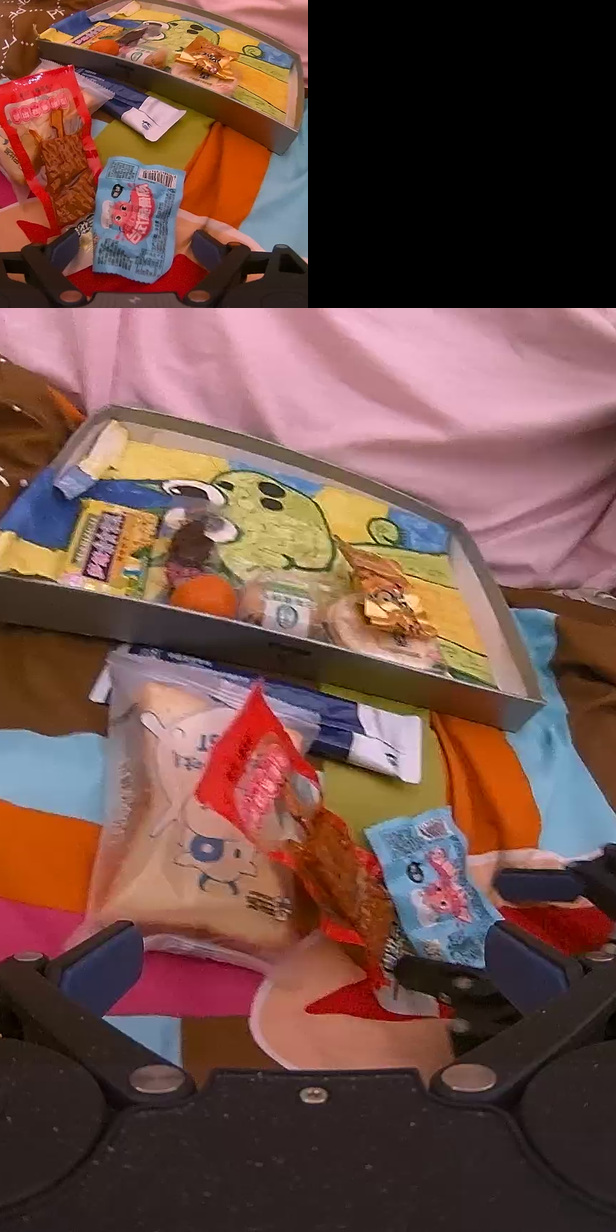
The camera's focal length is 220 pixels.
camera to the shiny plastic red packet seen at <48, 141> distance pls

About 15.4 cm.

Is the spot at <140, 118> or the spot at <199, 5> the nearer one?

Going with the spot at <140, 118>.

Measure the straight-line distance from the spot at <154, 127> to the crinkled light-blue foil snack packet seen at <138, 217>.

They're about 7.5 cm apart.

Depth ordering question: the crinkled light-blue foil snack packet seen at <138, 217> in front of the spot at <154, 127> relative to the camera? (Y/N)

Y

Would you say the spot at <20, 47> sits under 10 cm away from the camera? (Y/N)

N

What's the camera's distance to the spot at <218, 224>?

The camera is 14.4 cm from the spot at <218, 224>.

